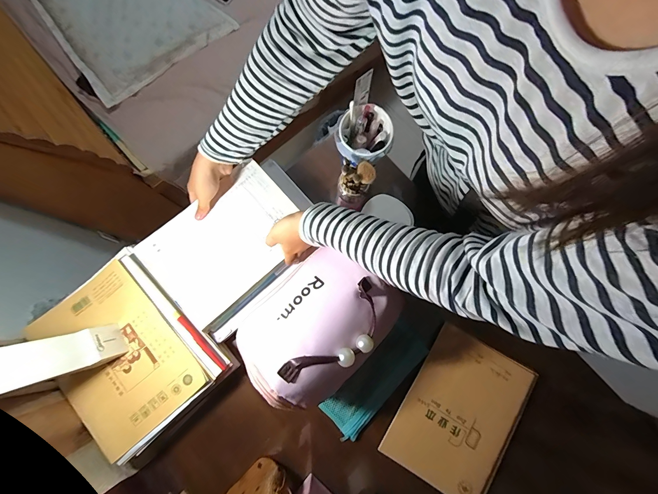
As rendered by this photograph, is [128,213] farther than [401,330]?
Yes

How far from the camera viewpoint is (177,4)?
1.009 meters

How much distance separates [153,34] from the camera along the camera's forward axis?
0.965 metres

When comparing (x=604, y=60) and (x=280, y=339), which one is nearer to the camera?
(x=604, y=60)

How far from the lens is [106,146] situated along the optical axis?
0.990 m

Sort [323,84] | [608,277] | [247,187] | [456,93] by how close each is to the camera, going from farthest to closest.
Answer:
[247,187], [323,84], [456,93], [608,277]

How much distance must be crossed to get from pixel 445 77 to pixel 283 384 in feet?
1.228

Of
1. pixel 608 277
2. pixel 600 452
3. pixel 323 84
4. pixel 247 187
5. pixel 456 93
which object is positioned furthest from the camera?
pixel 600 452

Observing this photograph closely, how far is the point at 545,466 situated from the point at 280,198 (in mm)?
893

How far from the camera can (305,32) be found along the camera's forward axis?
35.0 centimetres

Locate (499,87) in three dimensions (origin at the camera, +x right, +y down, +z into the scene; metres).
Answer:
(0.110, -0.103, 0.199)

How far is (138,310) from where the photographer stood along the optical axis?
0.513 meters

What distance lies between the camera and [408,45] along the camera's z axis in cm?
26.9

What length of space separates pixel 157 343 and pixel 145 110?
84.9 centimetres

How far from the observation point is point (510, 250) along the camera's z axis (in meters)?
0.238

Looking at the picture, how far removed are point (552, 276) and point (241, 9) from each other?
1.297 meters

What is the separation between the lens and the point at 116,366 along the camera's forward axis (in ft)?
1.642

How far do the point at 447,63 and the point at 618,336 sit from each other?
0.682 feet

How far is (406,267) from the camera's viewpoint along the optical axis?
333 mm

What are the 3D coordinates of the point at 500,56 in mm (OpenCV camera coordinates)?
(105, -117, 189)

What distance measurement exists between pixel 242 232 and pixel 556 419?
3.026ft

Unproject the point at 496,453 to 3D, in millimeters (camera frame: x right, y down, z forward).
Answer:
(295, 363, 542)

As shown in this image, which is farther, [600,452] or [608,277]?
[600,452]
